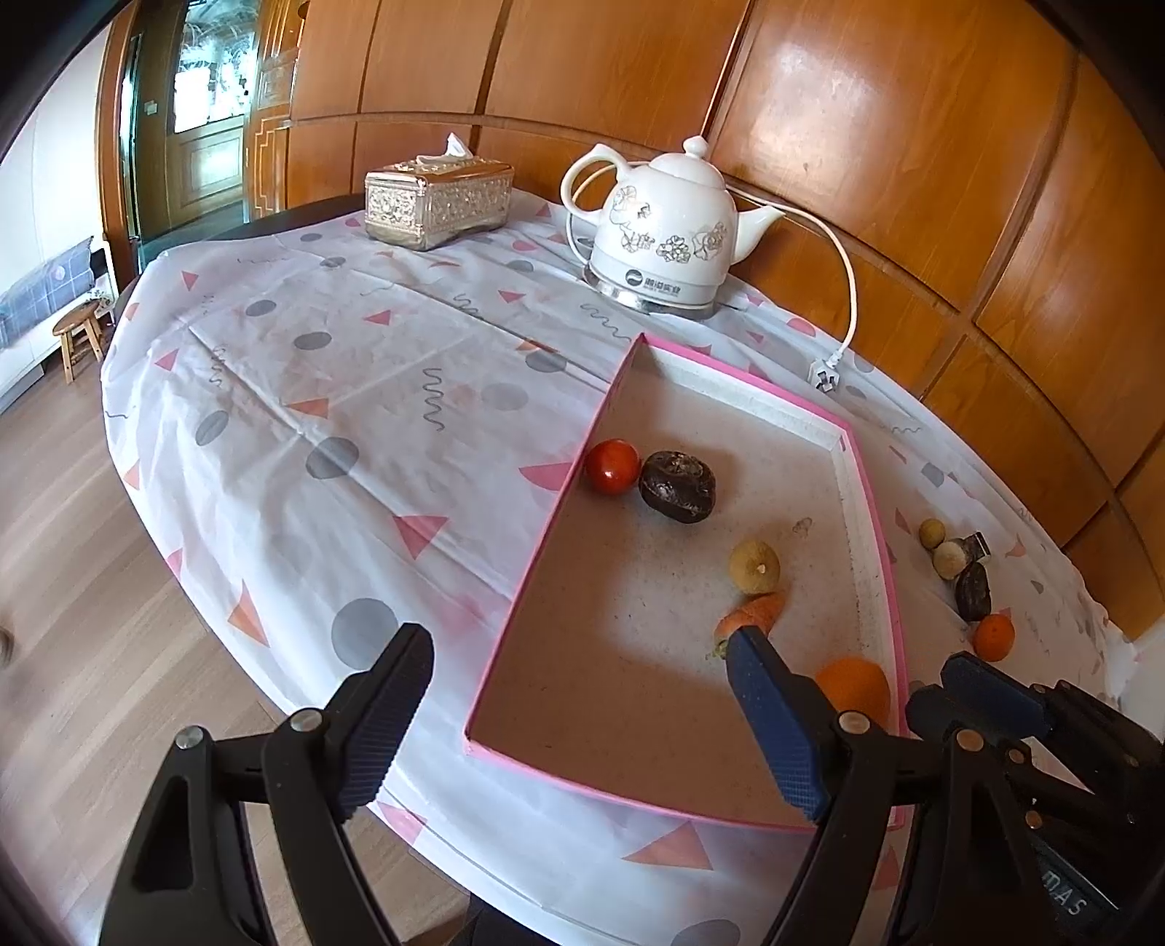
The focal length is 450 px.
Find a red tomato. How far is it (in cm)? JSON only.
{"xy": [612, 461], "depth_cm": 22.1}
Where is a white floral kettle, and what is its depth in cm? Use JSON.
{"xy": [669, 228], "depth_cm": 35.7}
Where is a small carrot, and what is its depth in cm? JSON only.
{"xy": [758, 612], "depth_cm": 18.4}
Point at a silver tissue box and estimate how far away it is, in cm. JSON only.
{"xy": [422, 201], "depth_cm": 39.0}
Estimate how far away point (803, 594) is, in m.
0.223
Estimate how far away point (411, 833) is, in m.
0.138
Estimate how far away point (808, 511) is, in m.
0.269
